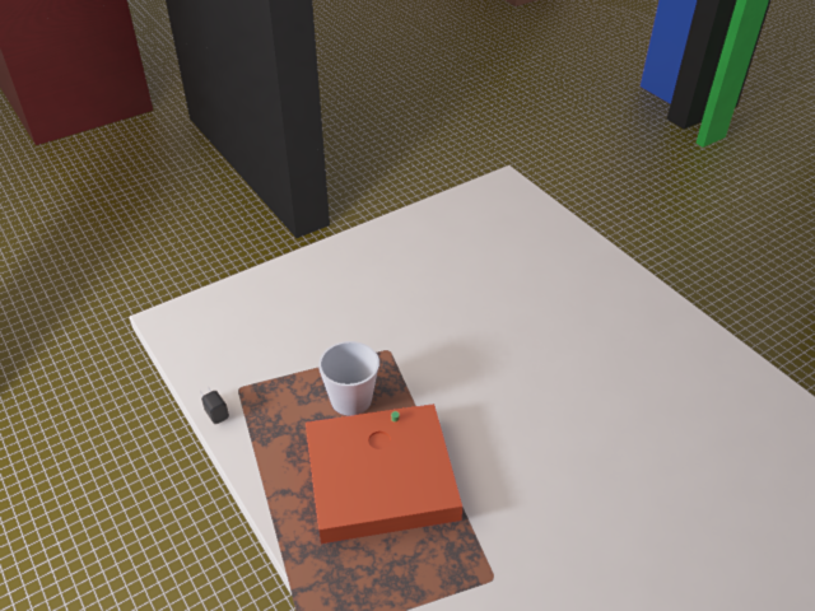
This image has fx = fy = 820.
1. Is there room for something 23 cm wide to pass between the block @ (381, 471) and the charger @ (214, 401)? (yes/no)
No
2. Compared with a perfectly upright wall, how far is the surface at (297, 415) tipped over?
Roughly 90 degrees
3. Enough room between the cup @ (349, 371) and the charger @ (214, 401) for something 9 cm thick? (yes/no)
Yes
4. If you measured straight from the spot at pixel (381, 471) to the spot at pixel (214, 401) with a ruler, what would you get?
Roughly 26 cm
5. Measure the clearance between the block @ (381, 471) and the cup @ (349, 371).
Roughly 2 cm
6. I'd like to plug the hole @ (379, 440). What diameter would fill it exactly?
Roughly 3 cm
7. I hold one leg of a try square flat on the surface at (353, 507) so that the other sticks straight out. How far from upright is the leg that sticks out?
Roughly 0 degrees
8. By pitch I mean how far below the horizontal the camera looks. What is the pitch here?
Roughly 44 degrees
